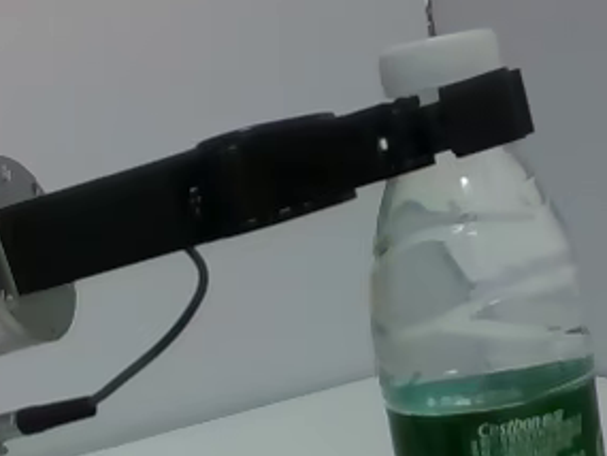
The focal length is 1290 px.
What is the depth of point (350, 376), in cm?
90.8
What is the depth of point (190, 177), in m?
0.349
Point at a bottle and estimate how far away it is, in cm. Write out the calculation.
Position in the image: (482, 337)
Edges: (392, 433), (596, 399)
Size in the image = sqrt((596 - 392)**2 + (433 - 399)**2) = 207 px
Real size ~ 5.8 cm
Depth = focal length * real size / size in the image = 1290 * 5.8 / 207 = 36.1 cm
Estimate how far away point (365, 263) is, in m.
0.898
